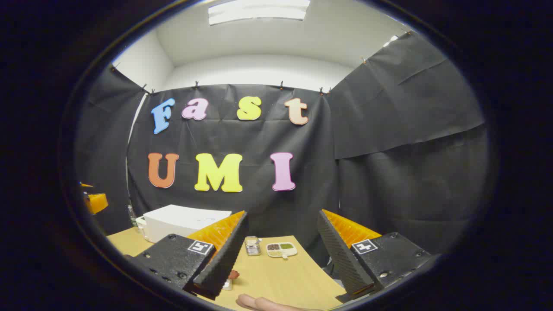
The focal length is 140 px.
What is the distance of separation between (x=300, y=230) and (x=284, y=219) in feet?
0.56

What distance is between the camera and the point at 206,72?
1.32 metres

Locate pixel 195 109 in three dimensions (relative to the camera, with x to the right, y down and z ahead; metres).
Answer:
(-0.681, -0.456, 0.924)

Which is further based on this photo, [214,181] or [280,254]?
[214,181]

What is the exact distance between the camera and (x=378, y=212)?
0.57 metres

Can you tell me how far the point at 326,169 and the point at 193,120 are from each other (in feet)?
3.75

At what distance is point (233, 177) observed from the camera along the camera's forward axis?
937 mm

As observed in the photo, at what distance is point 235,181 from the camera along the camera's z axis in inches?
36.75

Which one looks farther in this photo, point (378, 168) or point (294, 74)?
point (294, 74)

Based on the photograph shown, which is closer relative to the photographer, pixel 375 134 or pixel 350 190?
pixel 375 134

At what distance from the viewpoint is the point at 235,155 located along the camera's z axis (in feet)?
3.19

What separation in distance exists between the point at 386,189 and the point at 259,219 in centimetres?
84.8

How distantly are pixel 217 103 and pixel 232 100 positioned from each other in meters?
0.14

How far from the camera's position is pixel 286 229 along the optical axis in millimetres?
906

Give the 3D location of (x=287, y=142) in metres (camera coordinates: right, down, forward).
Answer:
(0.072, -0.134, 1.039)

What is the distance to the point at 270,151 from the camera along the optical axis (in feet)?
3.32

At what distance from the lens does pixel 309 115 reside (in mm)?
1110

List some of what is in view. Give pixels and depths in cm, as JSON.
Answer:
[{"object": "snack tray", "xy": [282, 249], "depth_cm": 62.0}]
